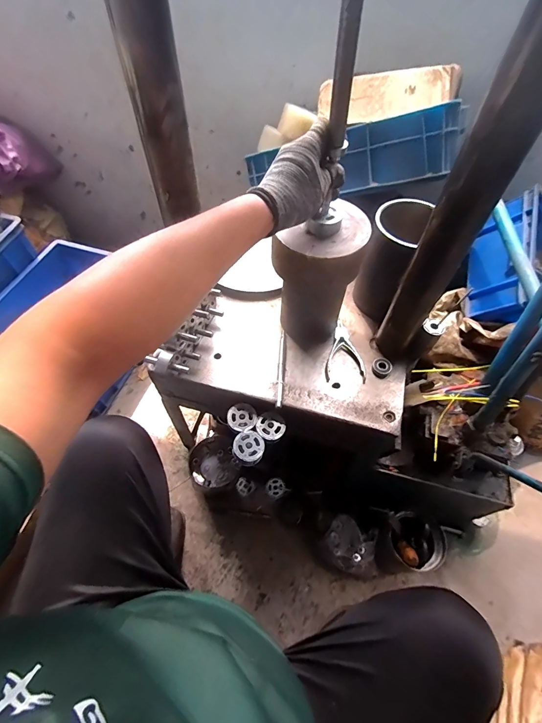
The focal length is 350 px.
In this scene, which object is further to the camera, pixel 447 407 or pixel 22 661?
pixel 447 407

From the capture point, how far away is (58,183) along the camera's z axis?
122.7cm

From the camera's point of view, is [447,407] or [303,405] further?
[447,407]

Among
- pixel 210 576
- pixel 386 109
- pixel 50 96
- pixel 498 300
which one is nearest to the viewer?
pixel 386 109

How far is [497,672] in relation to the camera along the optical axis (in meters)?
0.415

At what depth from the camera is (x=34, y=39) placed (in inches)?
39.62

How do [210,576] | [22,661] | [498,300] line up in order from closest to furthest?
[22,661] → [498,300] → [210,576]

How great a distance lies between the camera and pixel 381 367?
0.638m

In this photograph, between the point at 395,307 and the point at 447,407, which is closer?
the point at 395,307

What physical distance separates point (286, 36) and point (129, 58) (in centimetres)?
62.7

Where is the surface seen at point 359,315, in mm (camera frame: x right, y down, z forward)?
(181, -94, 714)

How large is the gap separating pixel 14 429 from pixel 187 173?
1.336 ft

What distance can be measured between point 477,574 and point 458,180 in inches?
36.35

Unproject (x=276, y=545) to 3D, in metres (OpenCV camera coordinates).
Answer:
(0.013, 0.463, 0.880)

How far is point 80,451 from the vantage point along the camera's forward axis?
1.711 feet

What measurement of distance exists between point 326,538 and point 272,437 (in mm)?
379

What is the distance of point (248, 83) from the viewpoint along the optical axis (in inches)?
35.68

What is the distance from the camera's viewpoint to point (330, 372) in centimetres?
64.5

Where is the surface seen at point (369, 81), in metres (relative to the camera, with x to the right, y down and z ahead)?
(0.188, -0.535, 0.669)

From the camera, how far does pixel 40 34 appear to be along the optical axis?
983 mm

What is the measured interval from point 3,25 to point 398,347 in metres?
1.414

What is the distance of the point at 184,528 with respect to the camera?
2.933 ft

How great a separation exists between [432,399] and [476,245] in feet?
1.318
